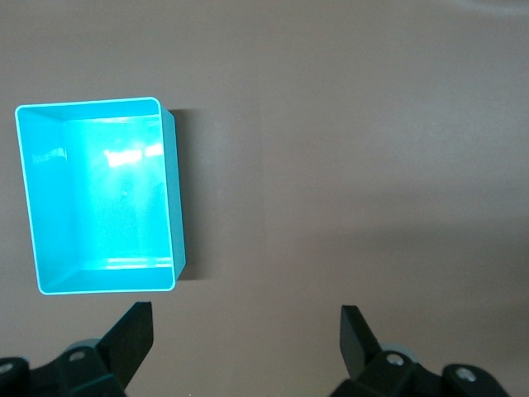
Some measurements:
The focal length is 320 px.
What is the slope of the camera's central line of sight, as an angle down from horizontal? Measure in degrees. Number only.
84
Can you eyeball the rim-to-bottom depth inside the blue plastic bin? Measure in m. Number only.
0.094
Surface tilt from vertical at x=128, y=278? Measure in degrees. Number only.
6
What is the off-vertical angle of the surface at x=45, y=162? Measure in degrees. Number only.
5
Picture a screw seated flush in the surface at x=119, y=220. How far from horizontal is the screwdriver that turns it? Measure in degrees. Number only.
90
